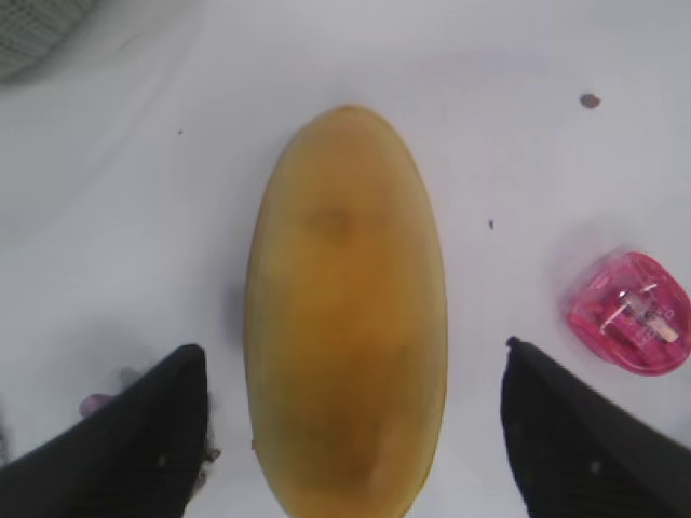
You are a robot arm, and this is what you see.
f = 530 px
which direction should the robot hand go, and how much, to face the bread @ (346, 313) straight on
Give it in millimetres. Reply in plain English.
The gripper is lined up with the bread @ (346, 313) once it moves 2 millimetres left and 10 millimetres up.
What's the along-axis gap between the gripper tips and the bread @ (346, 313) (millimetres)? Reply in plain English.
In the pointing direction, the distance still to close between the jaws and the bread @ (346, 313) is 13 millimetres.
